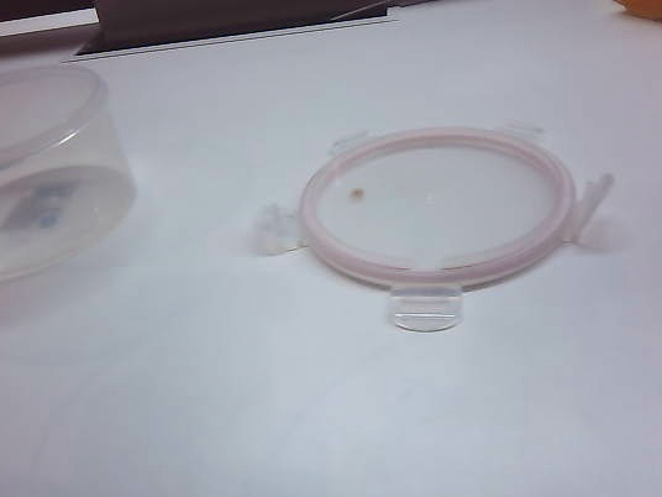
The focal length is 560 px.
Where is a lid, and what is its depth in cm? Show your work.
Position in the image: (458, 207)
Edges: (300, 207), (572, 207)
Size in pixels = 572 - 300 = 272 px
Physical size ≈ 15.0 cm
Distance from the camera = focal length * physical size / size in pixels = 560 * 15.0 / 272 = 30.9 cm
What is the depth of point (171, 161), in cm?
42.9
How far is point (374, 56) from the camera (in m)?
0.53
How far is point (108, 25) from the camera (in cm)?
72.7
